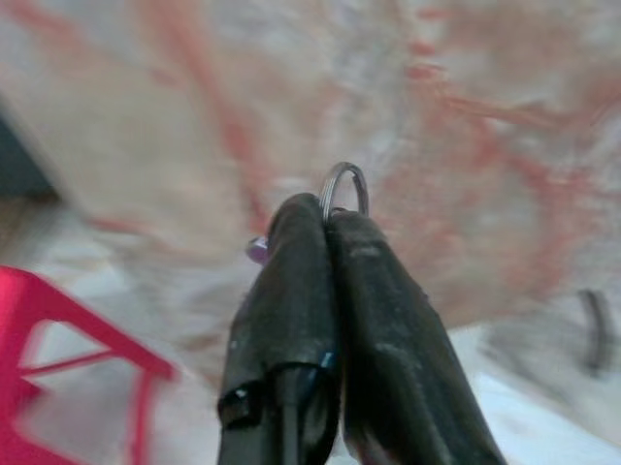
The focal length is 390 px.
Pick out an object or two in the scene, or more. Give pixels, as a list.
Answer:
- metal key ring (343, 189)

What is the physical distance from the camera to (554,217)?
0.441 metres

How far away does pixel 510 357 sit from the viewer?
84.9 cm

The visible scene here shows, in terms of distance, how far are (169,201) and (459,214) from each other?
281mm

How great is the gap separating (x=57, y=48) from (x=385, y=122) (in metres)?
0.228

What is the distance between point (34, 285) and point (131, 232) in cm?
24.7

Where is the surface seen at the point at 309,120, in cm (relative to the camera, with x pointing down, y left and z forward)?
(-8.3, 0.2, 29.9)

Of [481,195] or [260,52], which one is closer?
[260,52]

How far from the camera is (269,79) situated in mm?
272

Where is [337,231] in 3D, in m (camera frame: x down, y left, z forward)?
(0.000, -0.005, 0.077)

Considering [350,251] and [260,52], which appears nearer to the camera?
[350,251]

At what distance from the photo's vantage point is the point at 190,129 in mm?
280

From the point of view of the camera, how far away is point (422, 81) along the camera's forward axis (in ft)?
0.991

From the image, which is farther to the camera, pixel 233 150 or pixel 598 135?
pixel 598 135

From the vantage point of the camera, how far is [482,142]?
352 mm

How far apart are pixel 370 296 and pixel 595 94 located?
1.314ft

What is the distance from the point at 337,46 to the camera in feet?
0.884

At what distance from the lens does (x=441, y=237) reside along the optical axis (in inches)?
16.46
